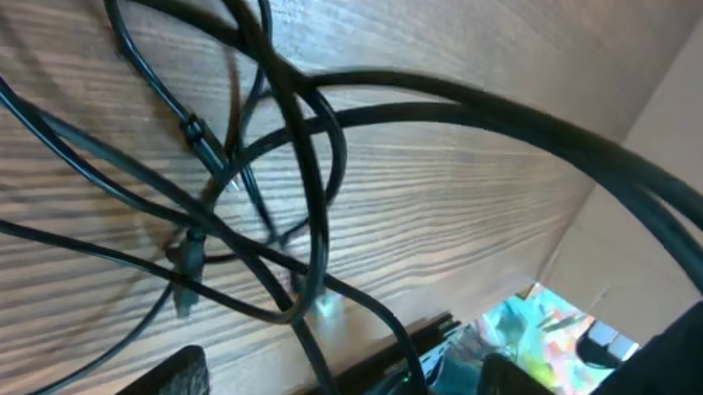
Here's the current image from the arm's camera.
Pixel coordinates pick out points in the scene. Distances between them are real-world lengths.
What distance separates the spot at pixel <582, 300> from the spot at pixel <222, 286>?
796 millimetres
Is the spot at pixel <104, 48> or is the spot at pixel <329, 272> the farther one from the camera?
the spot at pixel <329, 272>
Depth check: which is nearer the camera, the spot at pixel <582, 300> or the spot at pixel <131, 62>?
the spot at pixel <131, 62>
Which object has the greater depth, the spot at pixel <547, 245> or the spot at pixel <222, 286>?
the spot at pixel <547, 245>
How much distance separates the camera from the spot at pixel <378, 134>?
260 millimetres
Checking: how far is the spot at pixel <547, 245> from the spot at pixel <329, 272>?
575 millimetres
